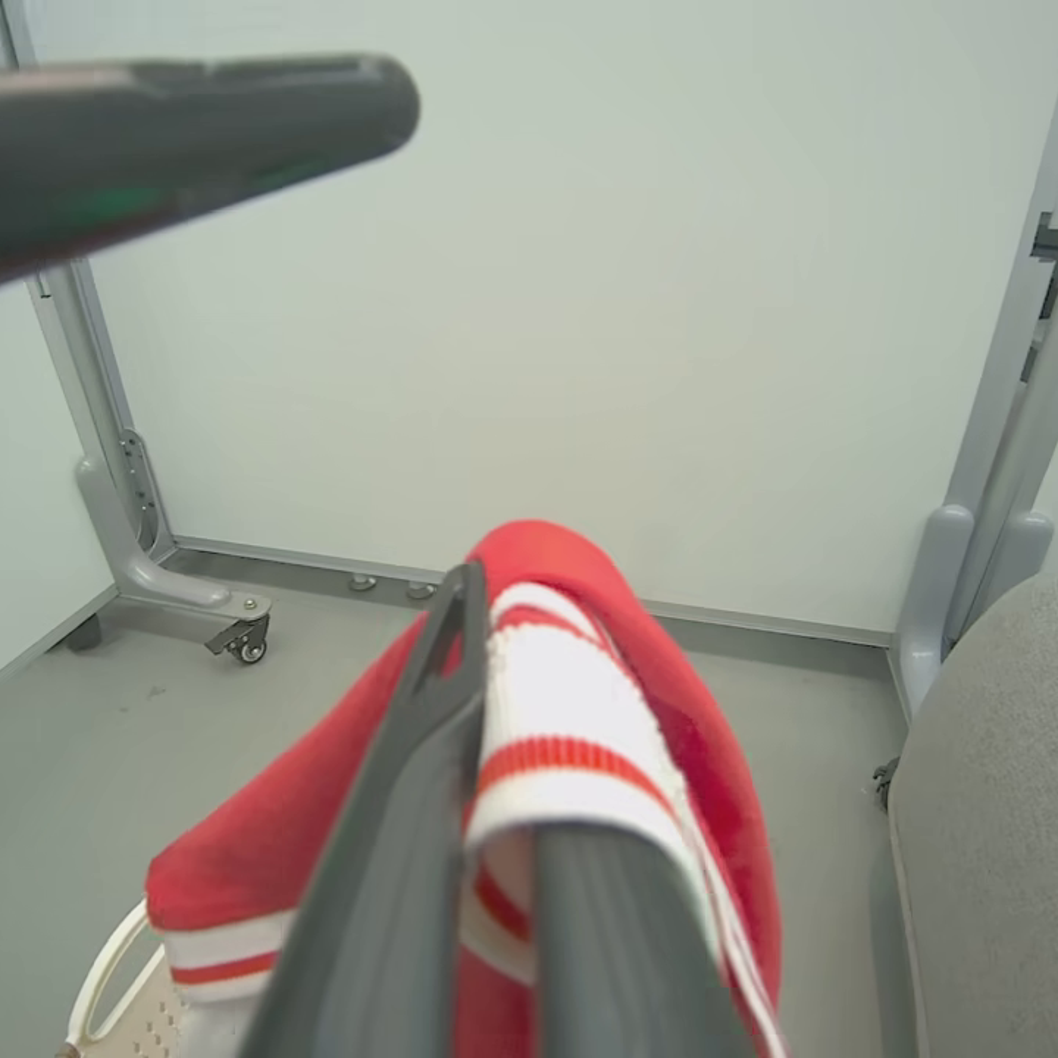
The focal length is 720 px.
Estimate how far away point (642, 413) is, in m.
0.707
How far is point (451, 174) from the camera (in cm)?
65.1
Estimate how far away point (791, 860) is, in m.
0.599
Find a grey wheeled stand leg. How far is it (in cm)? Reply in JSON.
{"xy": [153, 585], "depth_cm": 85.2}
